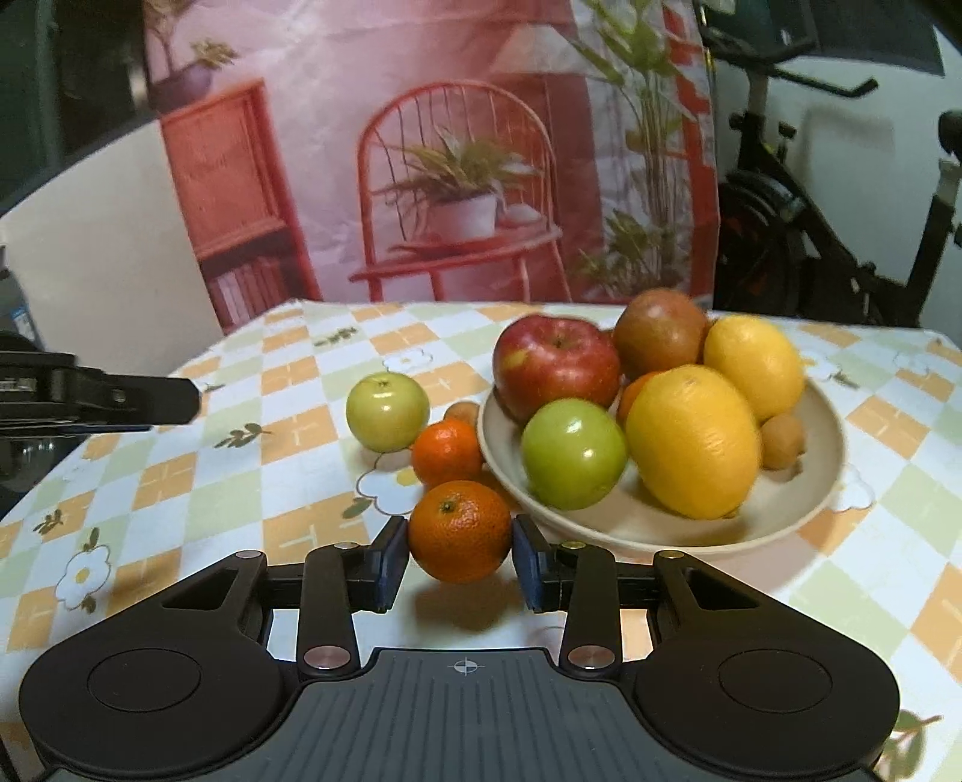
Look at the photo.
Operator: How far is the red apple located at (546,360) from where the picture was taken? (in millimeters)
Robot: 222 mm
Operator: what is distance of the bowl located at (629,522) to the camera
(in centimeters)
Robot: 19.3 cm
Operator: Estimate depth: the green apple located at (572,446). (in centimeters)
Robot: 18.6 cm
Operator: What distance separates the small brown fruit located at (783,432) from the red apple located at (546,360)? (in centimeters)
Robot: 13.1 cm
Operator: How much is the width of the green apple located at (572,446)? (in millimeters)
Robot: 47 mm
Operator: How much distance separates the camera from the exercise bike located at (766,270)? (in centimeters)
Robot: 101.4 cm
